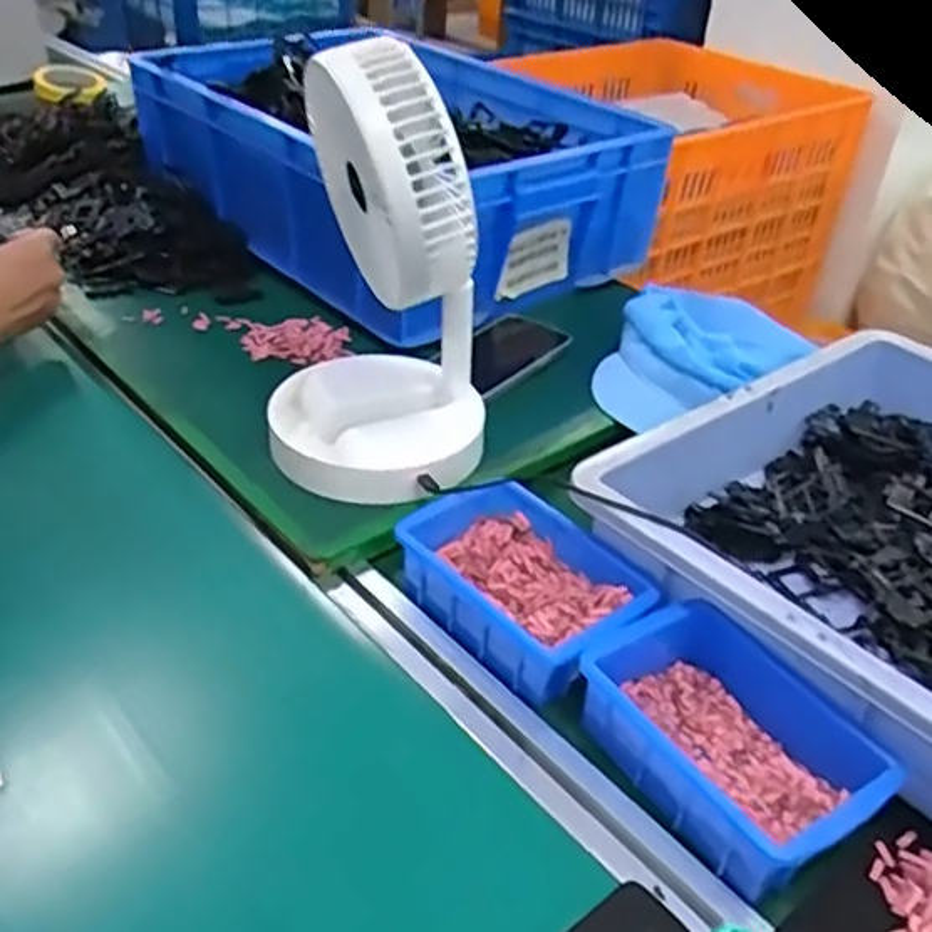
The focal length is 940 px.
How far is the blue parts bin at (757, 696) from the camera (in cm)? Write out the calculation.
Edge pixels: (619, 630), (834, 845)
Actual span ≈ 15.8 cm
Span in pixels = √((834 - 619)² + (845 - 630)²) = 304 px
Distance from the camera = focal length × actual span / span in pixels = 940 × 15.8 / 304 = 48.9 cm
